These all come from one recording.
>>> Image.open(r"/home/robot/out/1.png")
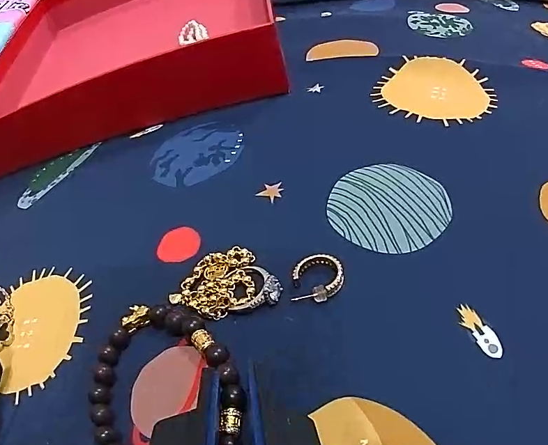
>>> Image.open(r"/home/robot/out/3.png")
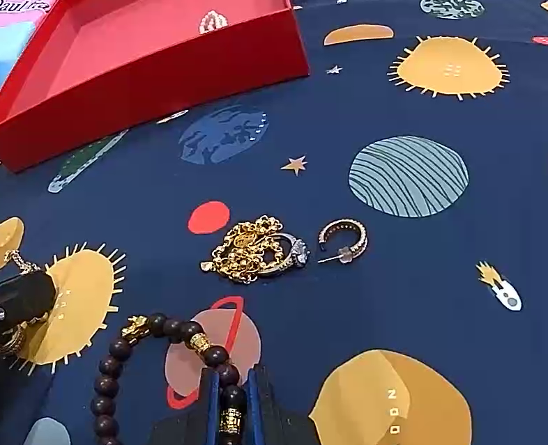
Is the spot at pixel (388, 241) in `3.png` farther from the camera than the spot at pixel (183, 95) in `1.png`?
No.
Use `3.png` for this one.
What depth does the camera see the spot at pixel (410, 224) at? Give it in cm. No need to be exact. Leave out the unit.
15
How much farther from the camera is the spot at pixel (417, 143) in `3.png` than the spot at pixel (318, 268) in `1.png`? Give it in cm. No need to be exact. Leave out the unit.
3
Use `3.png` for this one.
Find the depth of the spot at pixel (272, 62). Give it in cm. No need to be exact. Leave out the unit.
24
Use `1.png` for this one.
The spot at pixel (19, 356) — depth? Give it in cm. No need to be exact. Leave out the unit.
15
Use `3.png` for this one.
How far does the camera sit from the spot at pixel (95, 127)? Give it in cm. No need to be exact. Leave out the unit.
27
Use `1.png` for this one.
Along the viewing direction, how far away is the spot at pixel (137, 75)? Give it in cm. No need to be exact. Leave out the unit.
23
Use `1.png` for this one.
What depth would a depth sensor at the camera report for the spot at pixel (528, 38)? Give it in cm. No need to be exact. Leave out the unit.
26
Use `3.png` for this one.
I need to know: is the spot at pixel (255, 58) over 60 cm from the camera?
No.
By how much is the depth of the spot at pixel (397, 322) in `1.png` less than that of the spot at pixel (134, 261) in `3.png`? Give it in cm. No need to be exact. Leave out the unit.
5
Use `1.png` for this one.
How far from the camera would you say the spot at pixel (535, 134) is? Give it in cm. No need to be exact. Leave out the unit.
18
